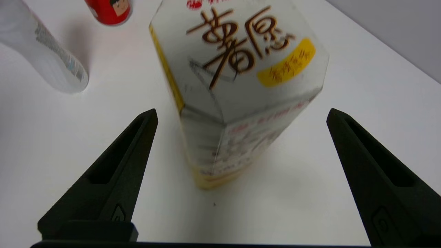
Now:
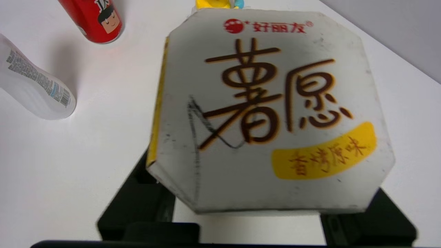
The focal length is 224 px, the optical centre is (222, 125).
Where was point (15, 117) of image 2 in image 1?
[33, 90]
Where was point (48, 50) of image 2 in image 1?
[61, 31]
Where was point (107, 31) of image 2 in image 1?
[117, 14]
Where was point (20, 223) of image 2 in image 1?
[42, 182]
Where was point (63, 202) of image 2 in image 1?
[79, 165]
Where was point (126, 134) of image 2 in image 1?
[135, 107]
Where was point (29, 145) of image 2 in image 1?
[46, 115]
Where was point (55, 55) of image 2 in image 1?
[68, 35]
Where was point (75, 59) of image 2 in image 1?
[87, 39]
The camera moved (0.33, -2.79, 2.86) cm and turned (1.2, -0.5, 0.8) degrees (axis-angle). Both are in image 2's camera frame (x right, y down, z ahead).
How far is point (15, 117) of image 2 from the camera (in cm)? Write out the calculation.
In image 1: (33, 90)
Lens distortion: small
With the camera's turn undone = (33, 90) rotated by (-1.2, 0.5, -0.8) degrees = (36, 98)
Shift in x = 36 − 15 = 21 px
Pixels from centre = 36 − 222 = -186 px
Depth = (focal length × move right − pixels from centre × move ahead) / shift = (224 × 0.33 − (-186) × 2.86) / 21 = (73.92 − (-531.96)) / 21 = 605.88 / 21 = 28.9 cm
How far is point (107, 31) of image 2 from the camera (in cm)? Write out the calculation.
In image 1: (117, 14)
Lens distortion: small
With the camera's turn undone = (117, 14) rotated by (-1.2, 0.5, -0.8) degrees = (119, 22)
Shift in x = 119 − 107 = 12 px
Pixels from centre = 119 − 222 = -103 px
Depth = (focal length × move right − pixels from centre × move ahead) / shift = (224 × 0.33 − (-103) × 2.86) / 12 = (73.92 − (-294.58)) / 12 = 368.5 / 12 = 30.7 cm
